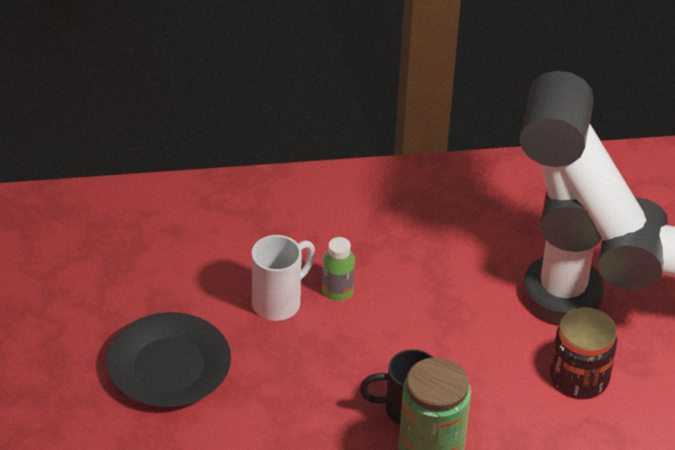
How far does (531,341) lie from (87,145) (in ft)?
5.890

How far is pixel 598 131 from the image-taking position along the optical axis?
4.618 meters

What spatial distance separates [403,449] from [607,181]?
1.464ft

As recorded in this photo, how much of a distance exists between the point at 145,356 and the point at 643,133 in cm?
196.4

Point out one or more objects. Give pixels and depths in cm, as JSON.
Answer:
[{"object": "jar", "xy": [434, 406], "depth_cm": 269.9}]

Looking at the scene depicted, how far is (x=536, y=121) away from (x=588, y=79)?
2026 millimetres

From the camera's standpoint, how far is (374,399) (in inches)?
112.58

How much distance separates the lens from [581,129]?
2747 mm

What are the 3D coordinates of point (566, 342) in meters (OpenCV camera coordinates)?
(0.307, 0.158, 2.844)

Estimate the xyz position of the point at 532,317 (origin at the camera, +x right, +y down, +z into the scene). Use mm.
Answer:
(276, 131, 3005)

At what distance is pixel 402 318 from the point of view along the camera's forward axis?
2996 millimetres

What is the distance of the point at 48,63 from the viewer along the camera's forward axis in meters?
4.720

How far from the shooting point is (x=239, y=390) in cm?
289.7

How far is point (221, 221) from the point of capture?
10.236 feet

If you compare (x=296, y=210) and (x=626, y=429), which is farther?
(x=296, y=210)

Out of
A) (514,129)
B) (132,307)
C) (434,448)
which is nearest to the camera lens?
(434,448)

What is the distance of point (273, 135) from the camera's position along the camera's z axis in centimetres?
458.0

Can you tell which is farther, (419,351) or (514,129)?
(514,129)
